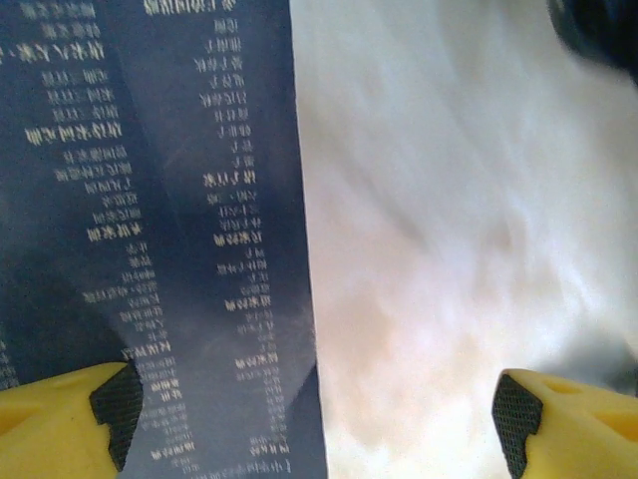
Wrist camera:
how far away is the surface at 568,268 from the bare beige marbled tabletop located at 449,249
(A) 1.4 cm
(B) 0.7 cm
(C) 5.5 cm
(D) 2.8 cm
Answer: (C) 5.5 cm
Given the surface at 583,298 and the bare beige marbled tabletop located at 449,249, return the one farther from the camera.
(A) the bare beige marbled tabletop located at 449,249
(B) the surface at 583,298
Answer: (B) the surface at 583,298
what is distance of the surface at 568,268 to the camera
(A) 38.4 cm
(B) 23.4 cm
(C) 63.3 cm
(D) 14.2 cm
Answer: (D) 14.2 cm
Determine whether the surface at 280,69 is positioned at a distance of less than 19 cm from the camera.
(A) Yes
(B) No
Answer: (A) Yes
